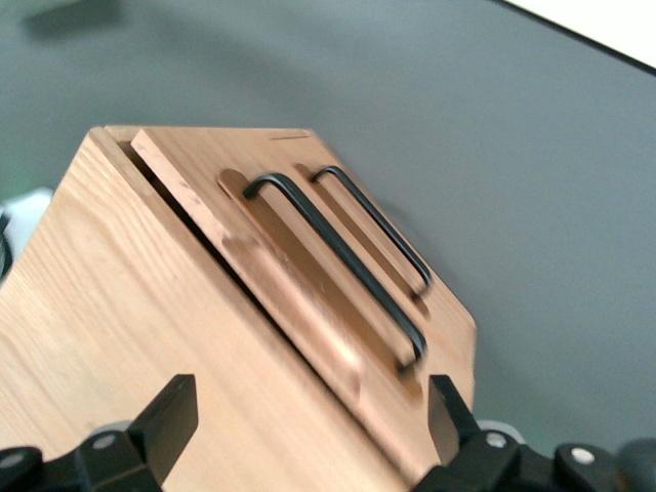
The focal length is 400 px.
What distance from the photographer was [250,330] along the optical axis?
0.22 metres

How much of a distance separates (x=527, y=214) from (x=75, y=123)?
718 millimetres

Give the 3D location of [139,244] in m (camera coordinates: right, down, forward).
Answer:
(-0.111, -0.001, 0.227)

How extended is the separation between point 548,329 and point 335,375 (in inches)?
15.63

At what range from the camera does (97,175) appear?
0.742ft

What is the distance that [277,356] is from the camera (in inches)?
8.55

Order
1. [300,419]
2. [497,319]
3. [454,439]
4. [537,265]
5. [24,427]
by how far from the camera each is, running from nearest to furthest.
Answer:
[454,439]
[300,419]
[24,427]
[537,265]
[497,319]

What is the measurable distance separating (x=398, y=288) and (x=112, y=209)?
0.24 metres

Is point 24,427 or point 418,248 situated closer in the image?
point 24,427

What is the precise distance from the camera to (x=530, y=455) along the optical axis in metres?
0.10

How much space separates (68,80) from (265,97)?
14.39 inches

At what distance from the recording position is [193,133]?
274 mm

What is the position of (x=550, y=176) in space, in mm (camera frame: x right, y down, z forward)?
(253, -81, 455)

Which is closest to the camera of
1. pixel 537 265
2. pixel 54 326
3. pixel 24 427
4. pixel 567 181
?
pixel 54 326

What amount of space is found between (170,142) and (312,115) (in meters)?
0.31

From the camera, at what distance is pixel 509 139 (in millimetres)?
458

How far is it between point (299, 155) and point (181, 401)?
32.5 cm

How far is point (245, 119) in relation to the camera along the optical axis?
56.0 centimetres

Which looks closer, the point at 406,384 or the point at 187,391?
the point at 187,391

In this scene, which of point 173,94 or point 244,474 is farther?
point 173,94

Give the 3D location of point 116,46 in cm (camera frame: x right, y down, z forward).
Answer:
(-33.1, -30.6, 59.8)

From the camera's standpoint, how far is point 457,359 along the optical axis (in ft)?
1.26

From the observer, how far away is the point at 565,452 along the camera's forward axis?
0.297ft
